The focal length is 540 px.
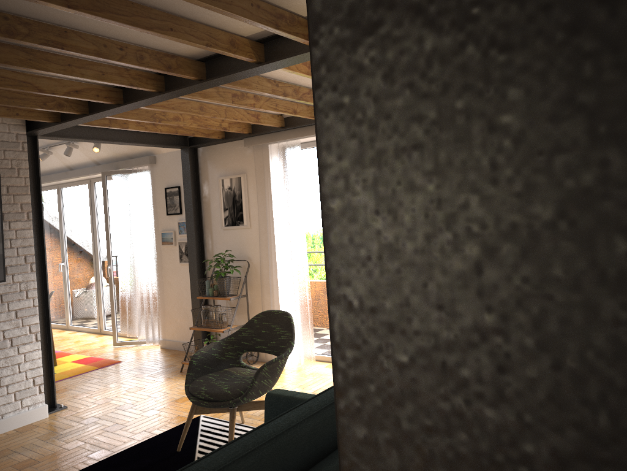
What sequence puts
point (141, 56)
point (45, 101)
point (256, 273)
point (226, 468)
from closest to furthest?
1. point (226, 468)
2. point (141, 56)
3. point (45, 101)
4. point (256, 273)

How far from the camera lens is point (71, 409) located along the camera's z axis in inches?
182

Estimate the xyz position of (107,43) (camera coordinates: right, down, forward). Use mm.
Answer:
(-1058, -864, 2785)

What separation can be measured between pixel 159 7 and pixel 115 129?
3.16 meters

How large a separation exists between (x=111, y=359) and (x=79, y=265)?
236 centimetres

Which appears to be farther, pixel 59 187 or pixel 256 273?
pixel 59 187

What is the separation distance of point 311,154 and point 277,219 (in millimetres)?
757

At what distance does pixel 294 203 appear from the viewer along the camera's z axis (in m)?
5.35

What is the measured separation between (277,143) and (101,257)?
150 inches

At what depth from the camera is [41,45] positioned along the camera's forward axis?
2.51 m

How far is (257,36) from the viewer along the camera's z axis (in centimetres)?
296

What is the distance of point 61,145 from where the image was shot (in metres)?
7.15

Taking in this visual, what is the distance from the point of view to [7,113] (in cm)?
397

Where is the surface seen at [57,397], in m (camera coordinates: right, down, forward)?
(-2.36, 1.70, 5.00)

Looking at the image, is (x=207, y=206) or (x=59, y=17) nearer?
(x=59, y=17)

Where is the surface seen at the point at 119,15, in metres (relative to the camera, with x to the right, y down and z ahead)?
(-0.82, -0.83, 2.30)

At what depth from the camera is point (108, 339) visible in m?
7.44

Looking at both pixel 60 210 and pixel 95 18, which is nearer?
pixel 95 18

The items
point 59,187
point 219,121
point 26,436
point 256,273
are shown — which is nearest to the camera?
point 26,436

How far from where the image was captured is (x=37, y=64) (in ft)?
9.45

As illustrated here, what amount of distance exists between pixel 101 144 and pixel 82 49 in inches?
176

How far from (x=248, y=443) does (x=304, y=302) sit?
3.55m

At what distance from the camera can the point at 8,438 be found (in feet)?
13.3
